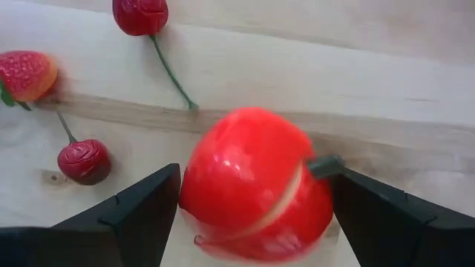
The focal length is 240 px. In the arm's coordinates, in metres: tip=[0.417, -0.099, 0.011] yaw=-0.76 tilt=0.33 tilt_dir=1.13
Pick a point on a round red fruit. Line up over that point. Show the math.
Round red fruit: pixel (252, 185)
Where the gripper would land: (259, 172)
Gap right in the image ≈ -0.001 m
Gap up in the image ≈ 0.001 m
Image right, in the arm's axes = (cos(yaw), sin(yaw)) = (cos(-0.76), sin(-0.76)) = (0.725, -0.689)
Image up, in the arm's axes = (-sin(yaw), cos(yaw)) = (0.689, 0.725)
Move = gap right × image right + gap up × image up = -0.001 × (0.725, -0.689) + 0.001 × (0.689, 0.725) = (0.000, 0.001) m
Target = tip + move = (0.417, -0.099) + (0.000, 0.001) = (0.417, -0.098) m
Length of the move = √(0.000² + 0.001²) = 0.001 m
Lined up before the move (within 0.02 m)? 0.001 < 0.02, so yes
